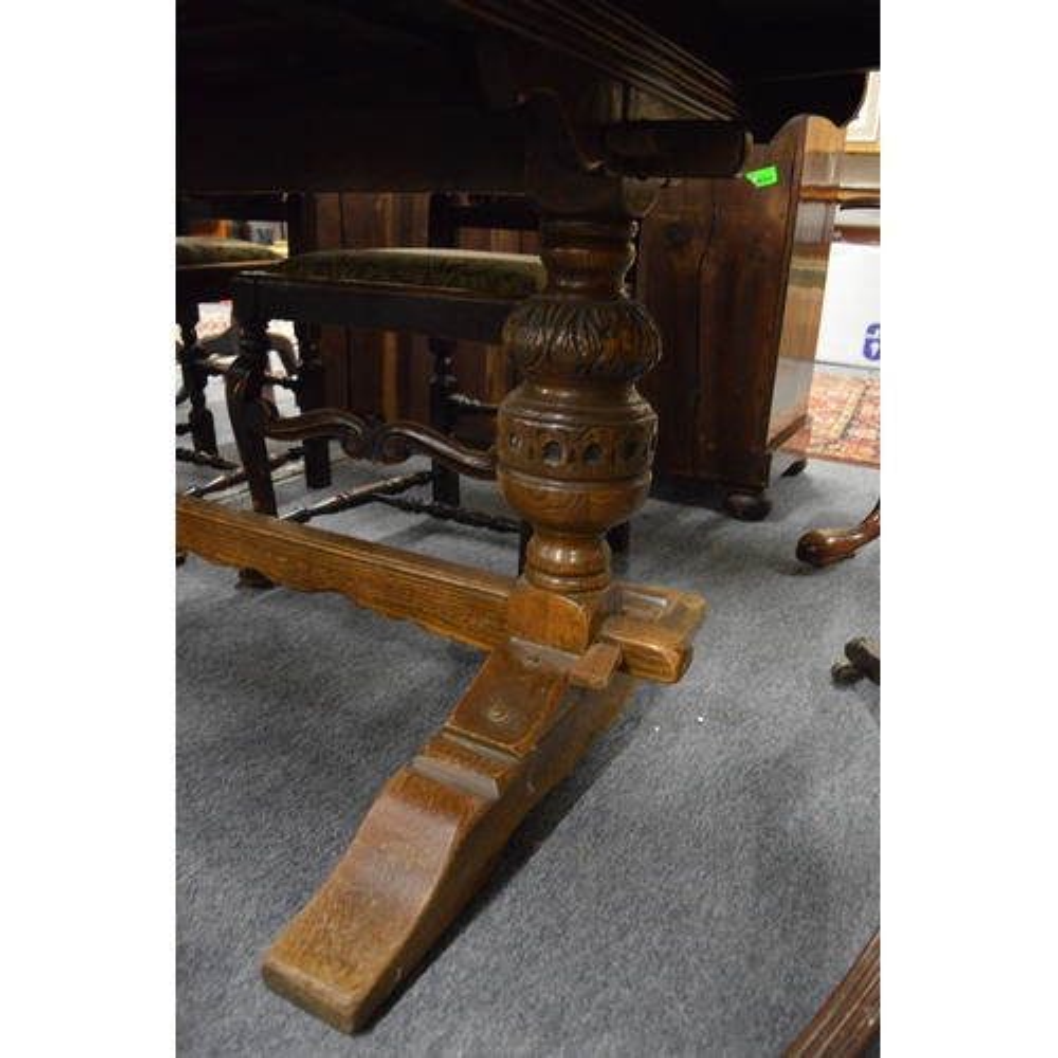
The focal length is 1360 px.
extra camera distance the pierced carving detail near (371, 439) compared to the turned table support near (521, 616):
0.42 meters.
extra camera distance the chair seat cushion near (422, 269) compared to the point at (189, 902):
0.51 meters.
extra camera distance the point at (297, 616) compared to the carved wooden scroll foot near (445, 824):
0.59 meters.
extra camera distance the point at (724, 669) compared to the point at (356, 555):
0.24 meters.
